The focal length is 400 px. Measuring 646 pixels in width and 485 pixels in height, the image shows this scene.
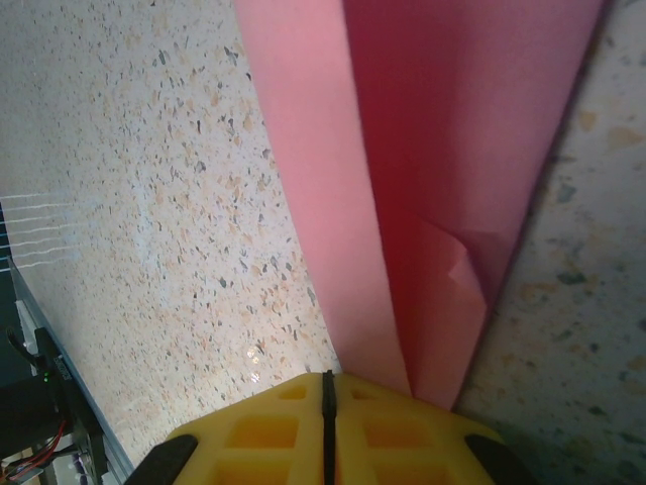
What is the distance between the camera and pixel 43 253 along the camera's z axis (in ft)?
1.187

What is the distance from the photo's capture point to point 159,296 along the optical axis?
16.9 cm

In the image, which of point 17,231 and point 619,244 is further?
point 17,231

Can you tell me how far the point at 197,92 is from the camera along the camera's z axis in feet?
0.377

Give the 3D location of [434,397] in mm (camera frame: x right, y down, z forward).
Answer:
(21, 29, 74)

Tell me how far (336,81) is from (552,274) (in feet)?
0.164

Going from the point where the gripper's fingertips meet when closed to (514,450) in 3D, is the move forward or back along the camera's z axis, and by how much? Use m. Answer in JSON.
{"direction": "back", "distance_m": 0.027}

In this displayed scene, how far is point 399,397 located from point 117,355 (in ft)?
0.729

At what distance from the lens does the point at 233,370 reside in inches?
5.24

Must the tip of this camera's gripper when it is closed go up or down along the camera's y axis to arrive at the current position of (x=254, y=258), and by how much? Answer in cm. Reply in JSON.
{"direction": "up", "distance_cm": 3.1}

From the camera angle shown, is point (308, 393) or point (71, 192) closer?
point (308, 393)

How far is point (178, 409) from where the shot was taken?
0.181 metres

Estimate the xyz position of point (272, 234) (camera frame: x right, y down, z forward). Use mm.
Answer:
(-14, -3, 102)

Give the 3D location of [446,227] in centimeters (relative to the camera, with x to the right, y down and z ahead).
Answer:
(2.0, -0.3, 6.5)

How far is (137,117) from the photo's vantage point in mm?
149

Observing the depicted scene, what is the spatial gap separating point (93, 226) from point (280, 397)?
0.644 feet

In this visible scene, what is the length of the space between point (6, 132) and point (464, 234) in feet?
1.532

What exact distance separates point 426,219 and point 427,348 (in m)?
0.024

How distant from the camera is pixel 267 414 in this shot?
6.9 centimetres

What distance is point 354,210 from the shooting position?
0.078 m

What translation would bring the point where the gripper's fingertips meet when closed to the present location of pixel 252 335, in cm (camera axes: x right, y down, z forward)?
(-2.3, -0.8, 2.7)

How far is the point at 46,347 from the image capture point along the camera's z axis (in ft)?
1.382

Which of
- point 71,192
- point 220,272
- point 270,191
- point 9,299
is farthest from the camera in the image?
point 9,299

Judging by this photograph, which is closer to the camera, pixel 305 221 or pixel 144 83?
pixel 305 221

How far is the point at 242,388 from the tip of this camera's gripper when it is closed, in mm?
50

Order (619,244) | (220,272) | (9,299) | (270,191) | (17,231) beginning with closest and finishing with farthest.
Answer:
(619,244)
(270,191)
(220,272)
(17,231)
(9,299)

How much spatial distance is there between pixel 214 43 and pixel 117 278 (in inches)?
5.88
